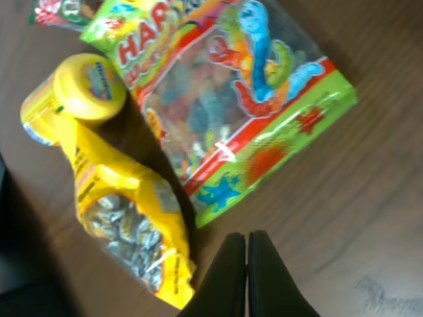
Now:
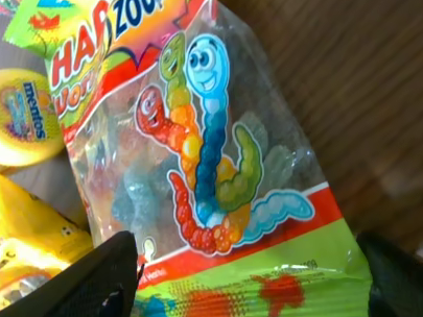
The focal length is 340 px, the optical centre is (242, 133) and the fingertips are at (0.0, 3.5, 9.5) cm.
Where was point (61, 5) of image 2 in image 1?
[126, 10]
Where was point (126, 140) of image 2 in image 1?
[199, 73]
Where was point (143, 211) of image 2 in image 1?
[216, 112]
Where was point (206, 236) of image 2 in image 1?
[264, 106]
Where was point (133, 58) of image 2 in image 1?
[198, 26]
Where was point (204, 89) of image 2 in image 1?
[252, 29]
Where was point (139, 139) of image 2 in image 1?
[208, 71]
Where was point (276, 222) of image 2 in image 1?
[305, 81]
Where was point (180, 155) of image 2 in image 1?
[240, 70]
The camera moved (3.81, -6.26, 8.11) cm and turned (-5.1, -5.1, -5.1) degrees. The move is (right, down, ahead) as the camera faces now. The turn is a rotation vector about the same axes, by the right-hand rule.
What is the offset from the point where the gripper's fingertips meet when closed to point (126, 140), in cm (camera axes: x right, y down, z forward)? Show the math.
Match in image 1: (199, 73)
Lens distortion: small
Without the rotation = (199, 73) rotated by (5.1, 5.1, 5.1) degrees = (236, 39)
Parallax in x = 236 - 126 = 110 px
Pixels from centre = 236 - 242 = -6 px
Depth = (focal length * move right - pixels from centre * move ahead) / parallax = (340 * 3.81 - (-6) * 8.11) / 110 = (1295.4 - (-48.66)) / 110 = 1344.06 / 110 = 12.2 cm
Right of the camera = (x - centre x) * depth / focal length = (126 - 242) * 12.2 / 340 = -4.2 cm
Down from the camera = (y - centre y) * depth / focal length = (140 - 133) * 12.2 / 340 = 0.3 cm
From the fingertips = (right, down, depth) - fingertips = (-4.2, 0.3, 12.2) - (0.0, 3.5, 9.5) = (-4.2, -3.2, 2.7) cm
Between the fingers? no
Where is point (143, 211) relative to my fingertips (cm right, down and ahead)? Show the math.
Match in image 1: (216, 112)
Lens distortion: small
Without the rotation = (216, 112) rotated by (5.1, 5.1, 5.1) degrees = (250, 81)
Parallax in y = 81 - 211 = -130 px
Pixels from centre = 81 - 133 = -52 px
Depth = (focal length * move down - pixels from centre * move ahead) / parallax = (340 * (-6.26) - (-52) * 8.11) / (-130) = (-2128.4 - (-421.72)) / (-130) = -1706.68 / (-130) = 13.1 cm
Right of the camera = (x - centre x) * depth / focal length = (143 - 242) * 13.1 / 340 = -3.8 cm
Down from the camera = (y - centre y) * depth / focal length = (211 - 133) * 13.1 / 340 = 3.0 cm
From the fingertips = (right, down, depth) - fingertips = (-3.8, 3.0, 13.1) - (0.0, 3.5, 9.5) = (-3.8, -0.5, 3.6) cm
Between the fingers? no
